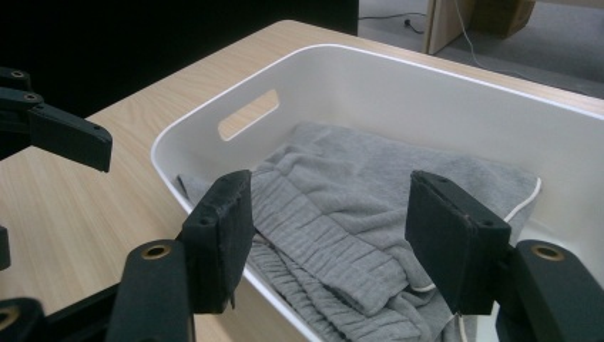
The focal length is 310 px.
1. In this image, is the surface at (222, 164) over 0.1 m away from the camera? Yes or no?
Yes
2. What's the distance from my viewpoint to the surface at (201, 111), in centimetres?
25.3
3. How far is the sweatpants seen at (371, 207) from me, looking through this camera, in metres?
0.223
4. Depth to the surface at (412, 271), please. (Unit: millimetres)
185
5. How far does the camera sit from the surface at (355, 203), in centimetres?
22.4
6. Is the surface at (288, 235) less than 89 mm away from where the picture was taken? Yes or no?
No
